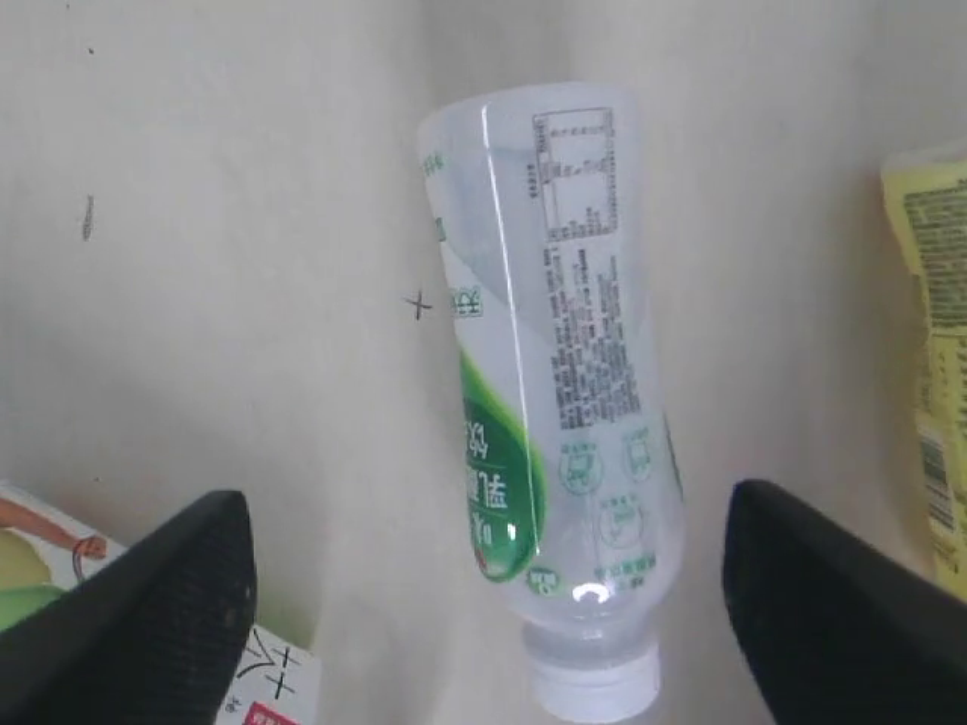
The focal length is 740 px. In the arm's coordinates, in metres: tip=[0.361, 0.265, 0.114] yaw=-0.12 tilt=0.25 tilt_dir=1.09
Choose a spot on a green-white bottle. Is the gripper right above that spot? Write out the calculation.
Green-white bottle: pixel (553, 379)
Going straight down, the gripper lands at: (442, 380)
Gap right in the picture ~ 0.024 m
Gap up in the picture ~ 0.014 m
Picture right, in the arm's axes = (cos(yaw), sin(yaw)) = (cos(-0.12), sin(-0.12)) = (0.993, -0.120)
Picture up, in the arm's axes = (-sin(yaw), cos(yaw)) = (0.120, 0.993)
Move = gap right * picture right + gap up * picture up = 0.024 * (0.993, -0.120) + 0.014 * (0.120, 0.993) = (0.026, 0.011) m
Target = tip + move = (0.361, 0.265) + (0.026, 0.011) = (0.387, 0.276) m
Distance to move = sqrt(0.026**2 + 0.011**2) = 0.028 m
Lined up (within 0.02 m)? 0.028 >= 0.02, so no
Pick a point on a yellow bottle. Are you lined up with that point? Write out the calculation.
Yellow bottle: pixel (940, 422)
Going straight down, the gripper lands at: (442, 380)
Gap right in the picture ~ 0.161 m
Gap up in the picture ~ -0.007 m
Picture right, in the arm's axes = (cos(yaw), sin(yaw)) = (cos(-0.12), sin(-0.12)) = (0.993, -0.120)
Picture up, in the arm's axes = (-sin(yaw), cos(yaw)) = (0.120, 0.993)
Move = gap right * picture right + gap up * picture up = 0.161 * (0.993, -0.120) + (-0.007) * (0.120, 0.993) = (0.159, -0.026) m
Target = tip + move = (0.361, 0.265) + (0.159, -0.026) = (0.520, 0.239) m
Distance to move = sqrt(0.159**2 + (-0.026)**2) = 0.161 m
Lined up (within 0.02 m)? 0.161 >= 0.02, so no
